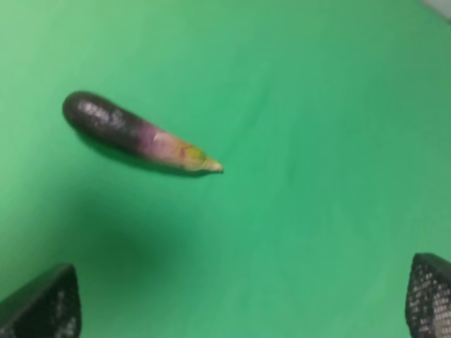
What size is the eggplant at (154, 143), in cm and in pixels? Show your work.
Actual size ≈ 16.5 cm
Edges: (64, 101), (212, 171)
Apparent size = √((212 - 64)² + (171 - 101)²) = 164 px
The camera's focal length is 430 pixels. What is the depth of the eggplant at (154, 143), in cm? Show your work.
Depth = focal length × actual size / apparent size = 430 × 16.5 / 164 = 43.3 cm
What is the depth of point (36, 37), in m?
0.48
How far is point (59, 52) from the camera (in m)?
0.48
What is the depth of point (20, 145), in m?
0.46
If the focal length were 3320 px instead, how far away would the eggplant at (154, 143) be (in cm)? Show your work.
Depth = focal length × actual size / apparent size = 3320 × 16.5 / 164 = 334.0 cm
